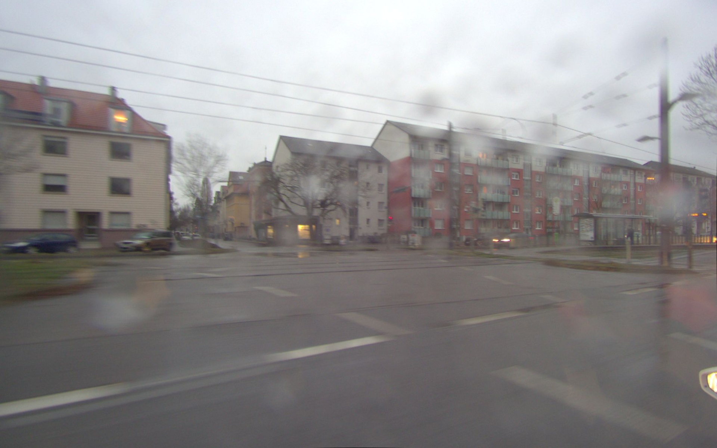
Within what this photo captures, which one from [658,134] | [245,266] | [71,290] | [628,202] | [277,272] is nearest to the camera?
[71,290]

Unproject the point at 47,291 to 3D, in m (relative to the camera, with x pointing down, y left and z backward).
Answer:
(1.20, 6.04, -7.09)

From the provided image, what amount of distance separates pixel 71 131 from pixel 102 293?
3252cm

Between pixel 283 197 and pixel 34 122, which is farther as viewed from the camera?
pixel 283 197

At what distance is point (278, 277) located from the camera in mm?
9725

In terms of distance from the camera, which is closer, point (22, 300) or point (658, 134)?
point (22, 300)

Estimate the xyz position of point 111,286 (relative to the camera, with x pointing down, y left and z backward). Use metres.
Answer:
(1.24, 5.41, -7.95)

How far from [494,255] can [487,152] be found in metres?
44.9

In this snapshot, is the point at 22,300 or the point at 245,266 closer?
the point at 22,300

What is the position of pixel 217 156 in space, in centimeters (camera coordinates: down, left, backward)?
(-503, 1072, -2751)

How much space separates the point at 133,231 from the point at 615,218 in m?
44.3

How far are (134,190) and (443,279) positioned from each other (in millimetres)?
33153

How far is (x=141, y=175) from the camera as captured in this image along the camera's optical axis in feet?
111

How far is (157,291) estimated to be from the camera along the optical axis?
24.9 ft

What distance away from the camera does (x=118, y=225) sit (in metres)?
33.1

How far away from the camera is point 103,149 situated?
32.5 metres

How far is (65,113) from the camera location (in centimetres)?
770

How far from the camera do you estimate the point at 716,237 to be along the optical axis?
42.9 meters

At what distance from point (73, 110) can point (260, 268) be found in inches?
242

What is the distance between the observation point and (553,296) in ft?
26.2

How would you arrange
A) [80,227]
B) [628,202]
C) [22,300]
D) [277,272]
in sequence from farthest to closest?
[628,202], [80,227], [277,272], [22,300]

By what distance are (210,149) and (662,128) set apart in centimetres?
2834

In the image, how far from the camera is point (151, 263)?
13677 mm
